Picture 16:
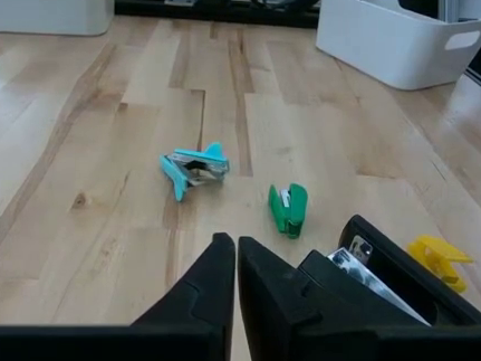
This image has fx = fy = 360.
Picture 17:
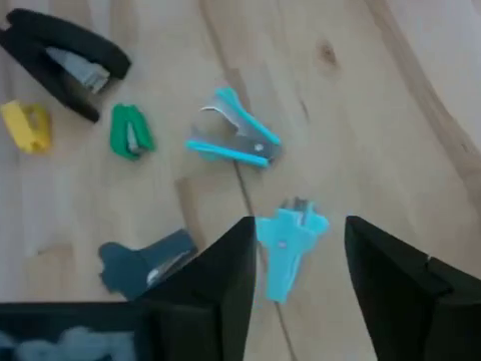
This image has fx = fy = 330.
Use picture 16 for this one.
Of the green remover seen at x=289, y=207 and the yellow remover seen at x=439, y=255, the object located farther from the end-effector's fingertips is the yellow remover.
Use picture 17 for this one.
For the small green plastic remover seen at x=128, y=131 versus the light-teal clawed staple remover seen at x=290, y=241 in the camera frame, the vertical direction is up.
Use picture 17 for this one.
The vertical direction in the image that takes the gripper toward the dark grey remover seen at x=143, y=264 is down.
